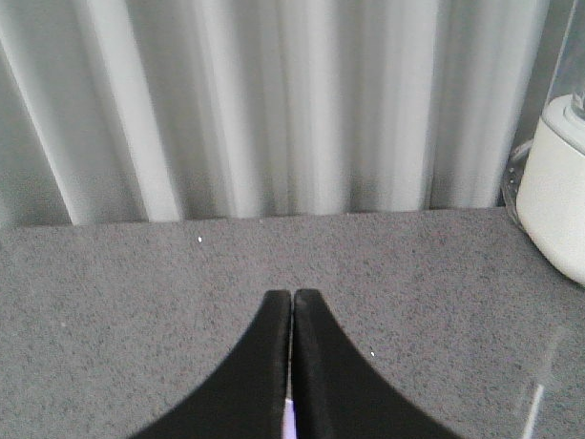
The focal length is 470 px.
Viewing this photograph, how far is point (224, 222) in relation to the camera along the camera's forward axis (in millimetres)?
714

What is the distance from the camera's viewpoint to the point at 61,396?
1.587 feet

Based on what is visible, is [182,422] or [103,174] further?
[103,174]

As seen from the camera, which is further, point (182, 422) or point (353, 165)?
point (353, 165)

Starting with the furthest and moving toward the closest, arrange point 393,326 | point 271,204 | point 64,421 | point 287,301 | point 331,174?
point 271,204
point 331,174
point 393,326
point 64,421
point 287,301

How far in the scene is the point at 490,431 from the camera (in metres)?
0.425

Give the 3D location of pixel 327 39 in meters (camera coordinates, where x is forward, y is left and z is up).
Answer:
(0.565, -0.043, 0.217)

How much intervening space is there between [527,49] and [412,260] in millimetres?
294

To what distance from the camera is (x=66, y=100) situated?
2.113ft

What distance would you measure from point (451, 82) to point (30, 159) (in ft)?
2.046

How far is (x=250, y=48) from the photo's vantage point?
592mm

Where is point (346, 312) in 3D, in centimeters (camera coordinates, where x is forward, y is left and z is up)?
(55.0, -6.3, -10.7)

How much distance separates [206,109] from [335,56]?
0.627 feet

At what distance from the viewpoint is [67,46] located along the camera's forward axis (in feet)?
2.009

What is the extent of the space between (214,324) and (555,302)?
388mm

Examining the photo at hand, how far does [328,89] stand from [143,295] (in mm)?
351

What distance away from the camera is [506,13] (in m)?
0.565

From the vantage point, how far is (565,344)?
19.43 inches

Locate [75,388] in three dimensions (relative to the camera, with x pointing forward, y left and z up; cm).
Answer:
(49.0, 22.0, -17.2)

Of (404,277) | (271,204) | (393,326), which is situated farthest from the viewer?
(271,204)

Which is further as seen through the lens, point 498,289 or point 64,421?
point 498,289

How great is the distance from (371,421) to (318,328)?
0.101ft

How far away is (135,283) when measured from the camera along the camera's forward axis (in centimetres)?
61.5
